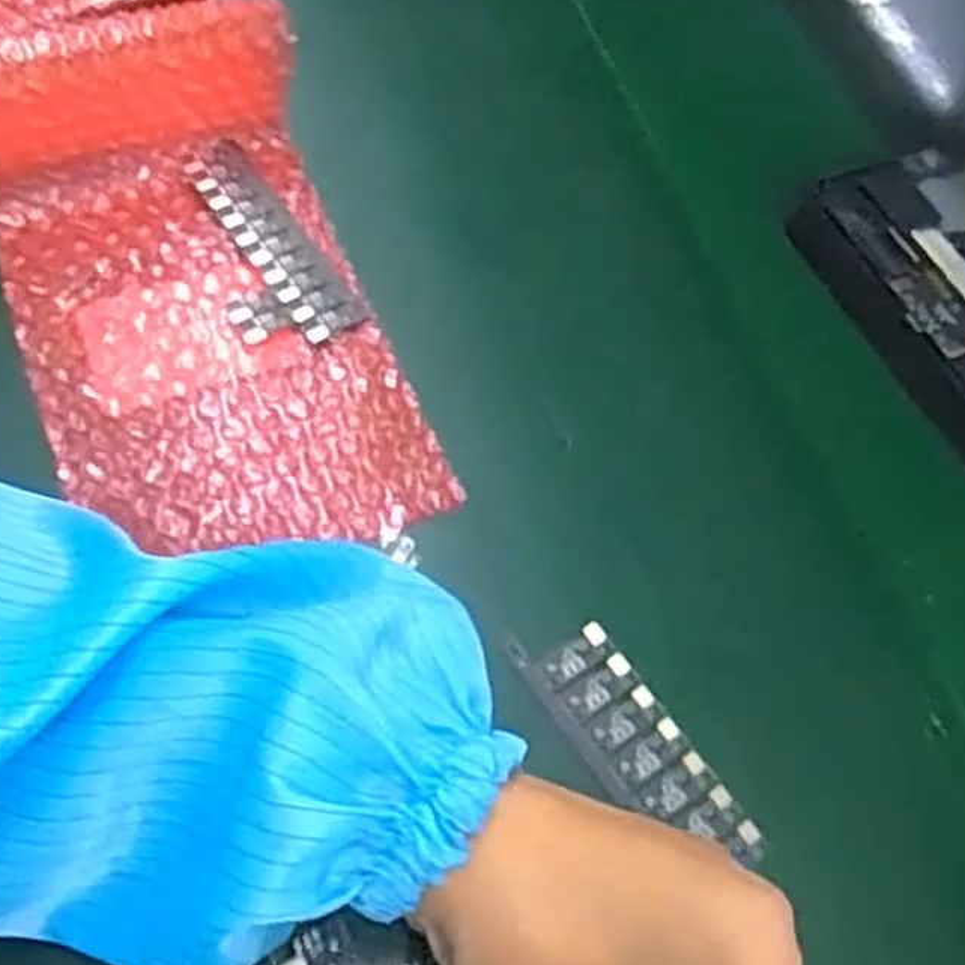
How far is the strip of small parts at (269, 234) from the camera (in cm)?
40.2
